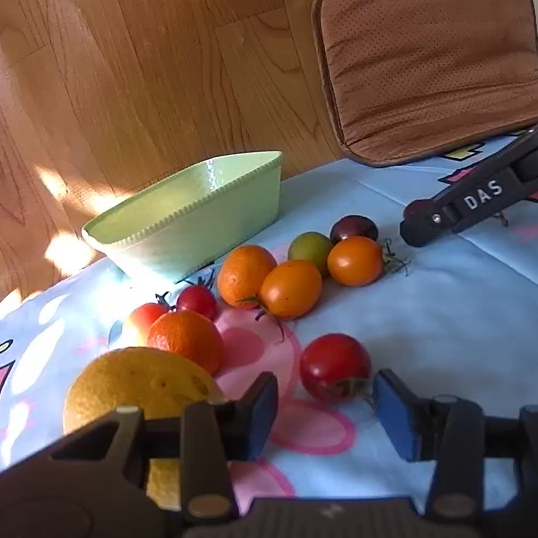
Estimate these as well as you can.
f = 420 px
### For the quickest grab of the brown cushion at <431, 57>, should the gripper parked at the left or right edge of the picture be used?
right

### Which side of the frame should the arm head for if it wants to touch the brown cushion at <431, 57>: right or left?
right

